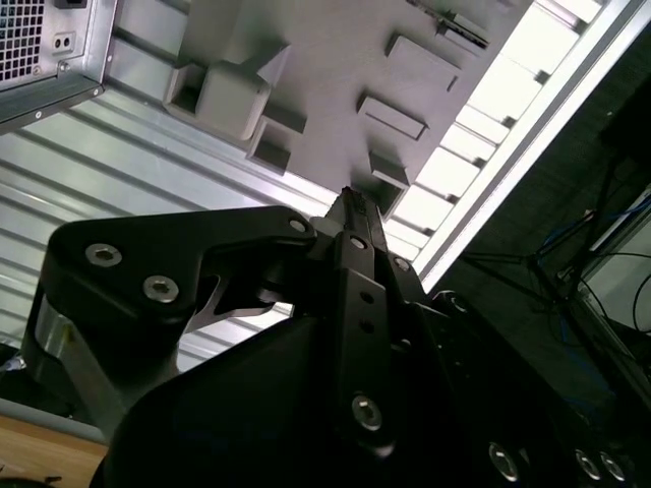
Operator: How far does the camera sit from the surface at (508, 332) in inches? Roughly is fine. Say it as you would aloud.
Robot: fifty-nine inches
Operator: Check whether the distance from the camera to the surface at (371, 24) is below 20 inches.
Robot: yes
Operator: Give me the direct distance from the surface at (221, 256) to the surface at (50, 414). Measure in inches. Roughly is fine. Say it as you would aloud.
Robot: thirty-eight inches
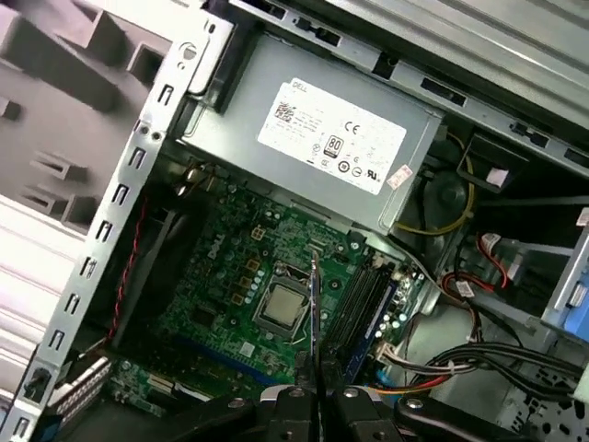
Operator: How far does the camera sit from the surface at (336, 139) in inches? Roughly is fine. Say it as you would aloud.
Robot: eight inches
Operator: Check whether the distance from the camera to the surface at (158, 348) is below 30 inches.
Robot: yes
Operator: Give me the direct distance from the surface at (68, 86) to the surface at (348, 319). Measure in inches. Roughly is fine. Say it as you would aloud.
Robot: thirteen inches
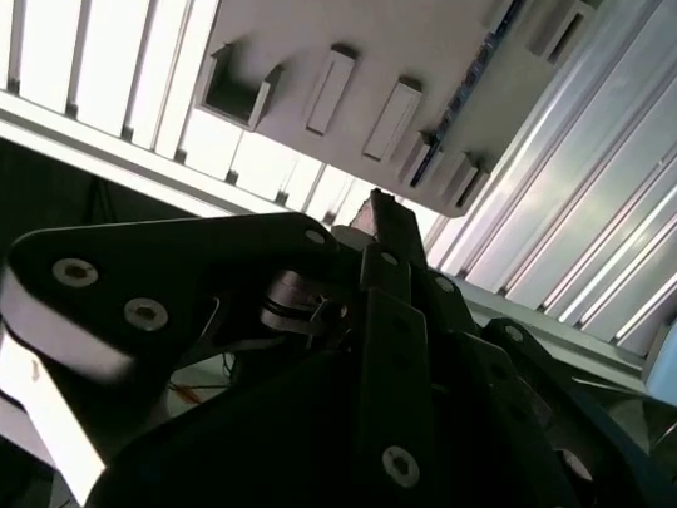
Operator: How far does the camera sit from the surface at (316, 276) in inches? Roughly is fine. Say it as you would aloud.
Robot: four inches
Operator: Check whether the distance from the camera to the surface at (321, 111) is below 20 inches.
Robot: yes
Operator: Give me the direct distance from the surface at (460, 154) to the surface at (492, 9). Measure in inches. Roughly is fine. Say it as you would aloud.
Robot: four inches
